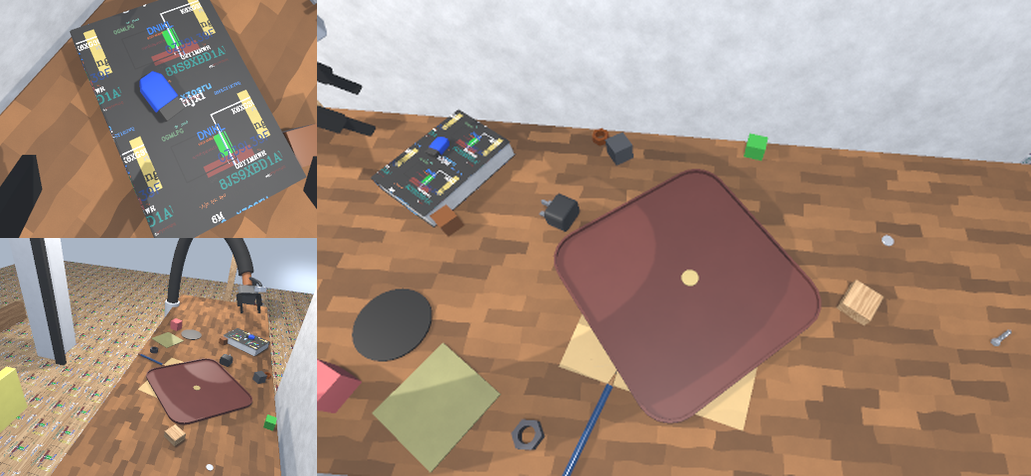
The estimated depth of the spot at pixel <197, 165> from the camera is 0.205 m.
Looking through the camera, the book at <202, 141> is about 0.209 m away.
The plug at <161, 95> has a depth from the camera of 0.197 m.
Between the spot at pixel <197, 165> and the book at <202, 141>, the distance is 0.018 m.
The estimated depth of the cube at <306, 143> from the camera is 0.225 m.
